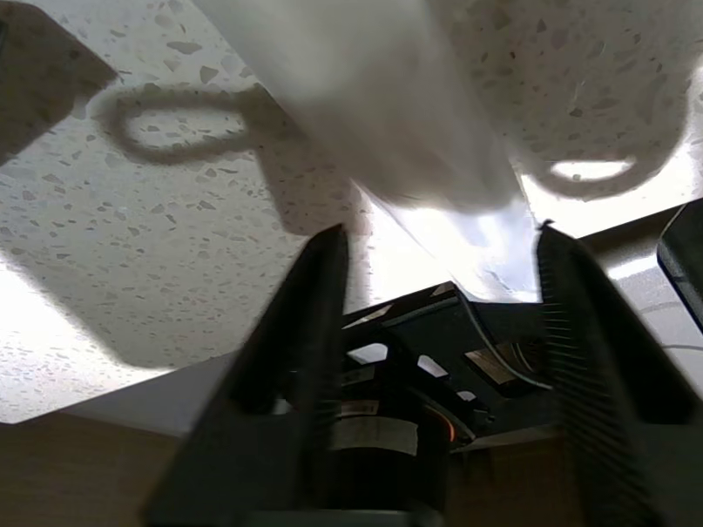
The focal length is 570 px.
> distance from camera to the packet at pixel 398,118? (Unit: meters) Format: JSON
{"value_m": 0.111}
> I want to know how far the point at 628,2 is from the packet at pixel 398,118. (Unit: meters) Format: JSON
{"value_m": 0.046}
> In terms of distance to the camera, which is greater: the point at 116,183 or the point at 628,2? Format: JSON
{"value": "point at 116,183"}
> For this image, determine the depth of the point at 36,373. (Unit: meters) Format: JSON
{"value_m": 0.286}
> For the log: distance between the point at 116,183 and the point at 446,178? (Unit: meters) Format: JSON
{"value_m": 0.085}
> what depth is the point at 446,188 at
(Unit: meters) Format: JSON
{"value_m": 0.127}
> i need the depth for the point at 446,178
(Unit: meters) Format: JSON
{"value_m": 0.124}
